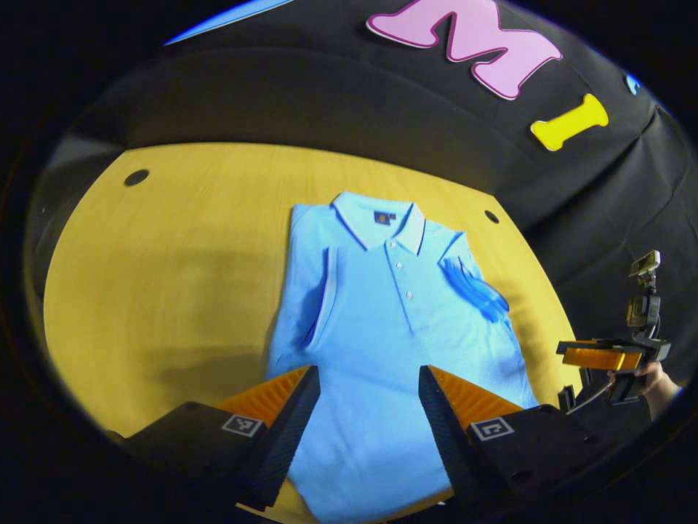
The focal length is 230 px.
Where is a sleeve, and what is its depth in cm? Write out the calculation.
Position in the image: (305, 279)
Edge pixels: (283, 291), (322, 298)
Apparent size = sqrt((322 - 283)**2 + (298 - 291)**2) = 40 px
Actual size ~ 4.5 cm
Depth = focal length * actual size / apparent size = 230 * 4.5 / 40 = 25.9 cm
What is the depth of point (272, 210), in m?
0.315
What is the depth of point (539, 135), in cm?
38.7
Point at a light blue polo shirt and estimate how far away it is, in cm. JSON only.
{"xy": [392, 308], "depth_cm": 29.2}
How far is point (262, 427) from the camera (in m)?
0.060
